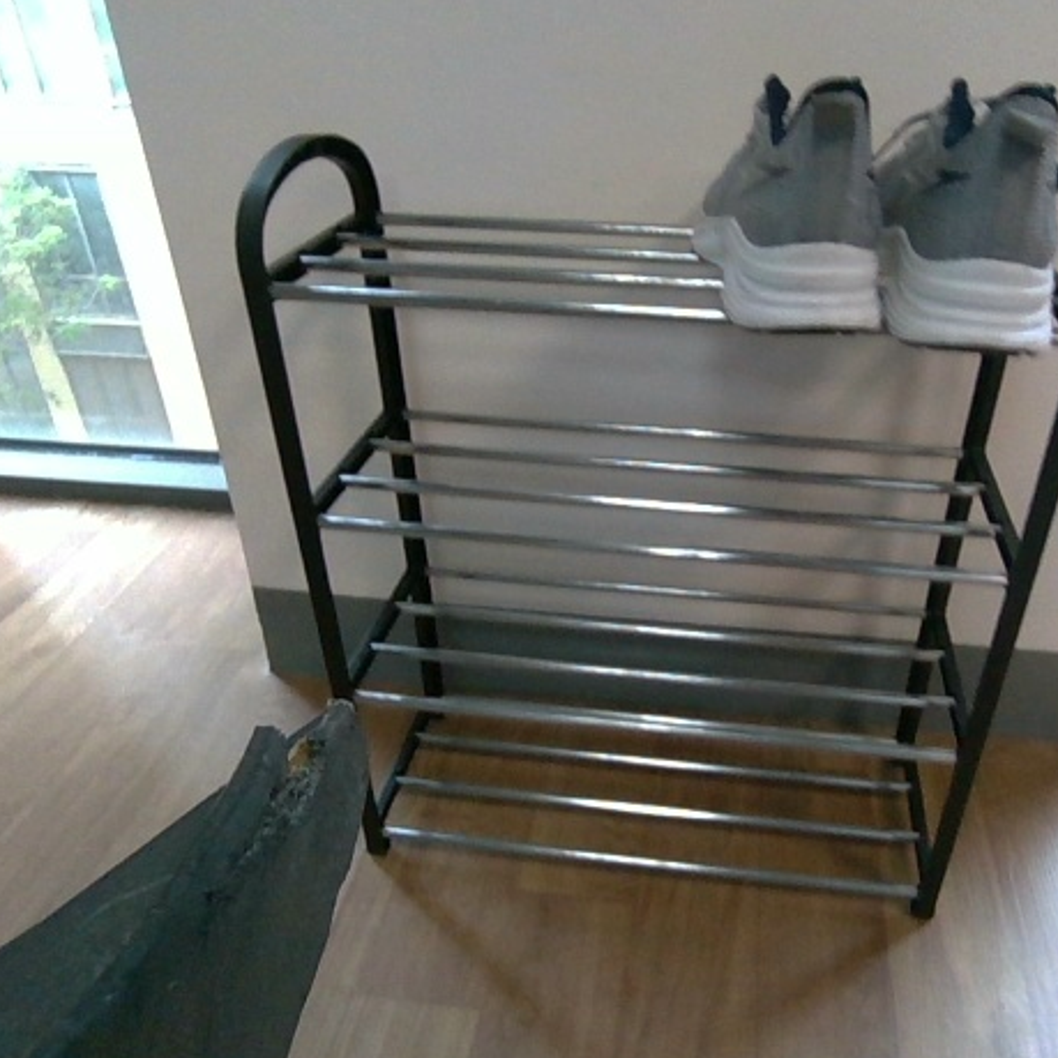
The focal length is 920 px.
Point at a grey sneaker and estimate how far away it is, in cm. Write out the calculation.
Location: (791, 208)
Edges: (786, 88), (786, 328)
Apparent span = 328 - 88 = 240 px
Real span ≈ 12.0 cm
Depth = focal length × real span / apparent span = 920 × 12.0 / 240 = 46.0 cm
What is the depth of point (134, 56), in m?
0.645
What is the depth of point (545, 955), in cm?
71.4
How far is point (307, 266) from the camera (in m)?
0.543
